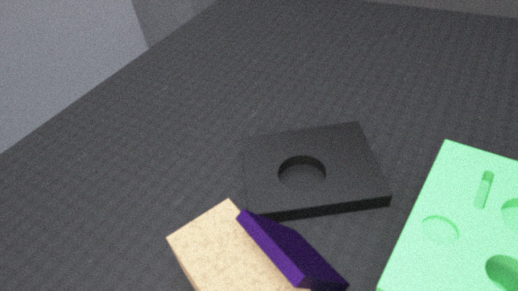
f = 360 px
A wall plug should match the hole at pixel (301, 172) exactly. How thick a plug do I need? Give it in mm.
48
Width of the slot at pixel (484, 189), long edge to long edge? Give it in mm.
7
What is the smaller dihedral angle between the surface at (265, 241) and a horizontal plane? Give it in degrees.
31
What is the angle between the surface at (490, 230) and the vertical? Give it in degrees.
90
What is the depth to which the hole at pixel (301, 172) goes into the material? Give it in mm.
14
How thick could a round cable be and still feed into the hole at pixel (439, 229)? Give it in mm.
24
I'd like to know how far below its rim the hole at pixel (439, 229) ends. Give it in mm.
4
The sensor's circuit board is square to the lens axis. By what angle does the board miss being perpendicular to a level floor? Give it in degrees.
44
